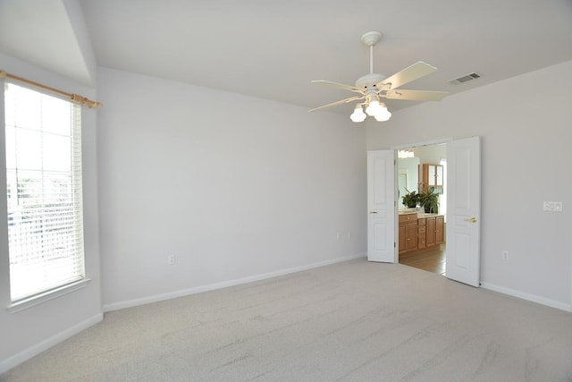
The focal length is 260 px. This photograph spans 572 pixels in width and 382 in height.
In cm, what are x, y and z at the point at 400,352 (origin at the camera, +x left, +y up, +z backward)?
(-96, -135, -220)

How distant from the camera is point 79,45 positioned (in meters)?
2.00

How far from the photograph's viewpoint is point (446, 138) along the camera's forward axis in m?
3.99

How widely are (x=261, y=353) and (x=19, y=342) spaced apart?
6.40 feet

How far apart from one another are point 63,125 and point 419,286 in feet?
15.0

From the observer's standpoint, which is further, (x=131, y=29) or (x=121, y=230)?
(x=121, y=230)

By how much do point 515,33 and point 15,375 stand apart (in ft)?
16.2

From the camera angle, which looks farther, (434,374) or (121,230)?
(121,230)

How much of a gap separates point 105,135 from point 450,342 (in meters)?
4.05

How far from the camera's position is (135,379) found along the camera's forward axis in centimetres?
192

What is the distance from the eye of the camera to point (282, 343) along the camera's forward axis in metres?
2.34

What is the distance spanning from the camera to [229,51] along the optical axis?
2621 millimetres

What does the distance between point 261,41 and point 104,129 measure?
2008 millimetres

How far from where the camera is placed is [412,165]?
680cm

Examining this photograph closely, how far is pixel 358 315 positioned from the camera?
111 inches

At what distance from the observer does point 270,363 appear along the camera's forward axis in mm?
2080

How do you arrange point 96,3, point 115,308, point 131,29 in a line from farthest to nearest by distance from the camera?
1. point 115,308
2. point 131,29
3. point 96,3

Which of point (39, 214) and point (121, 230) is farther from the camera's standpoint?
point (121, 230)

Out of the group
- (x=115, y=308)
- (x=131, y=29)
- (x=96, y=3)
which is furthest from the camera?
(x=115, y=308)

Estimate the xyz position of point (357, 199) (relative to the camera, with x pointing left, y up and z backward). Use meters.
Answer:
(-1.40, -0.18, -5.13)

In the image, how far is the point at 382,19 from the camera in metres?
2.10

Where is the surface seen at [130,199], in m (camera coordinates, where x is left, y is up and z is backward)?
(1.84, -0.10, -3.09)

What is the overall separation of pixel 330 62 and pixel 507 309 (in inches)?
133
